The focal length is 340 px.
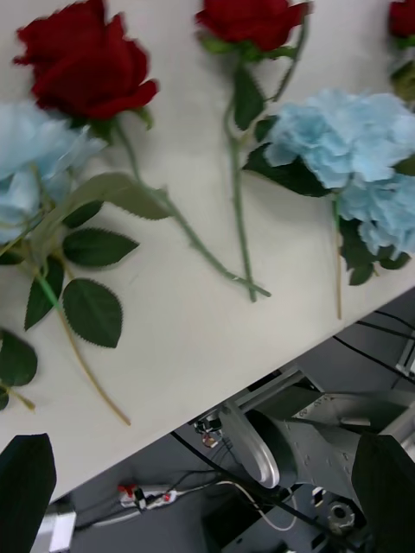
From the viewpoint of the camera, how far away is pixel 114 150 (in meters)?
0.279

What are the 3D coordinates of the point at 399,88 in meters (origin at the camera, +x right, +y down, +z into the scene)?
(0.255, -0.248, 0.441)

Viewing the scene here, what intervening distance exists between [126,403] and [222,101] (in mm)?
305

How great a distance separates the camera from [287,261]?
1.321ft

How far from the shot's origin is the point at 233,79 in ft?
1.061

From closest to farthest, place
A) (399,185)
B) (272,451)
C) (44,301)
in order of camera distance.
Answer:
(44,301) → (399,185) → (272,451)

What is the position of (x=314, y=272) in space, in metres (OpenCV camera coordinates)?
(0.138, -0.005, 0.430)

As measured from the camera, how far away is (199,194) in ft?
1.073

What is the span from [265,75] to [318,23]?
0.316 feet

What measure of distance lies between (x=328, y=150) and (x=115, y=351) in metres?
0.265

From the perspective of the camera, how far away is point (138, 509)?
120.7 cm

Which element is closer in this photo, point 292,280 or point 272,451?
point 292,280

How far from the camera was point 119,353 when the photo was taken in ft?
1.032

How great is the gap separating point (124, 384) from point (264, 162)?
0.255 meters

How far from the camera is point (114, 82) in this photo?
0.694 feet

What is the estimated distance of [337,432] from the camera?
47.1 cm

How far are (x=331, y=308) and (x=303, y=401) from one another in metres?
0.224

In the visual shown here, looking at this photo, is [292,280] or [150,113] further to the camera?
[292,280]

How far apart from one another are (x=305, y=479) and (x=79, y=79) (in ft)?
2.110

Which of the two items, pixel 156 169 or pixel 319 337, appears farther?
pixel 319 337

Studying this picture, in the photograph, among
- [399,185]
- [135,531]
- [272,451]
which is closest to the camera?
[399,185]

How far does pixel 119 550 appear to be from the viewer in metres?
1.223

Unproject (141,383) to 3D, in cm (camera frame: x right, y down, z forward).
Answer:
(-6.3, 10.4, 33.1)
